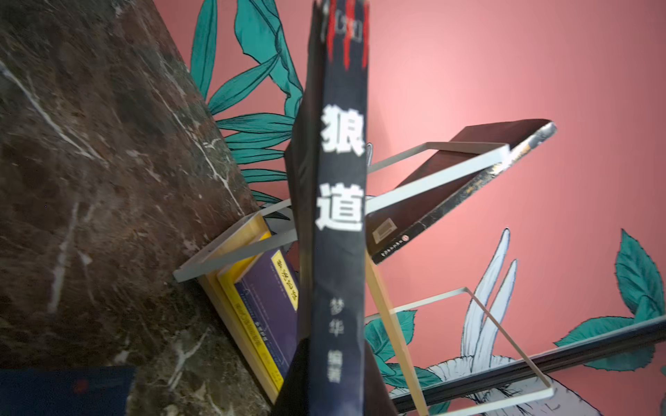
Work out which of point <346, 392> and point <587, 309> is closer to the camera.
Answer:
Point <346, 392>
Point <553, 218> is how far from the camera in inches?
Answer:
23.0 inches
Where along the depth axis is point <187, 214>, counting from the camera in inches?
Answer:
12.3 inches
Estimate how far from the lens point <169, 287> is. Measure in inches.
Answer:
9.9 inches
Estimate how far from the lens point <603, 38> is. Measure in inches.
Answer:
18.0 inches
